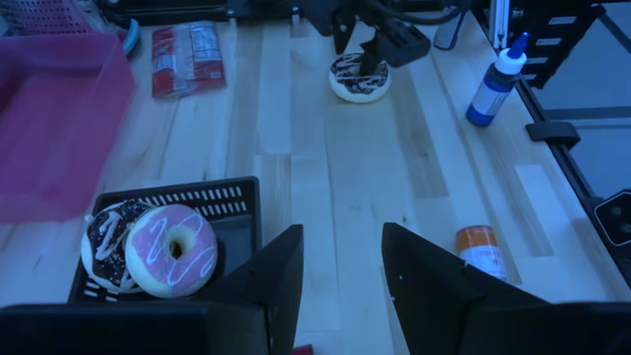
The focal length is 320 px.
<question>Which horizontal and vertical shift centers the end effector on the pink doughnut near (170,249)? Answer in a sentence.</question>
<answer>The move is 13.8cm to the left and 9.4cm down.</answer>
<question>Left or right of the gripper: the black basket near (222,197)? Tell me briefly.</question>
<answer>Should be left.</answer>
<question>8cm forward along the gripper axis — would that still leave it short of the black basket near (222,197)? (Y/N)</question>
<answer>Y</answer>
